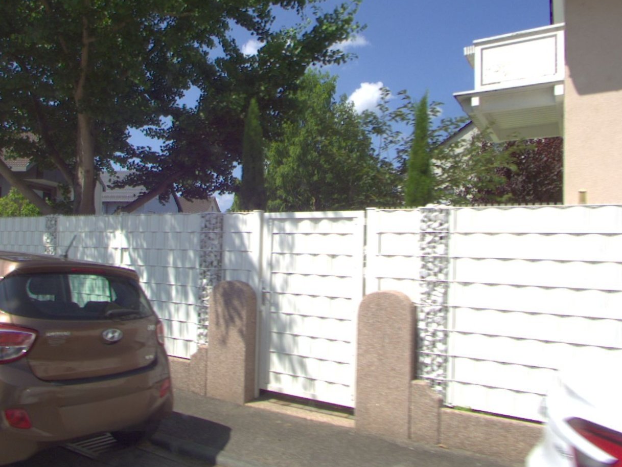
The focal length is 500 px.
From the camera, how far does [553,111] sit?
1009cm

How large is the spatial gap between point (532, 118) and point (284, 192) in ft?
79.7

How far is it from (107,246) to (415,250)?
13.1ft

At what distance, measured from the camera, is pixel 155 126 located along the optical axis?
12.6m

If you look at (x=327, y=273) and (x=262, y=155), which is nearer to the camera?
(x=327, y=273)

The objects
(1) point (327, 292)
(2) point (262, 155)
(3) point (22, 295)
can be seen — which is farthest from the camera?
(2) point (262, 155)

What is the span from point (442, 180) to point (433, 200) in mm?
1647

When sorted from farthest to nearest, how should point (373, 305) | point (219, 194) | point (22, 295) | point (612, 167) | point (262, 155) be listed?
point (219, 194) → point (612, 167) → point (262, 155) → point (373, 305) → point (22, 295)

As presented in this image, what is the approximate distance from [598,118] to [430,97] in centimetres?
256

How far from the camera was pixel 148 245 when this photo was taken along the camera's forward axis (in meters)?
6.04

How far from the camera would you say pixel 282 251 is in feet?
17.3

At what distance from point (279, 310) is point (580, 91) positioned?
14.6 ft

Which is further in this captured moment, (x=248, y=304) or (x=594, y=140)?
(x=594, y=140)

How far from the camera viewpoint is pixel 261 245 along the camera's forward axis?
5.39 m

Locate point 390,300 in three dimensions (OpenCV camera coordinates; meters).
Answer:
(0.69, 0.57, 4.49)

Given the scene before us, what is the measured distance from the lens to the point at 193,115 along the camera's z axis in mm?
7570

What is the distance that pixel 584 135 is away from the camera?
20.8 ft

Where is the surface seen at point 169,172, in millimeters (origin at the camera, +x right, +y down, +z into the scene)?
(-3107, -1293, 10742)

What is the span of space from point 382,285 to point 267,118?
3669 mm

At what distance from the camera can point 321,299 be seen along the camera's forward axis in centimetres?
505

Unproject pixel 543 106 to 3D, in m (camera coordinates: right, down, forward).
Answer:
(3.90, -2.07, 8.91)

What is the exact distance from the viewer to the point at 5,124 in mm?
7964
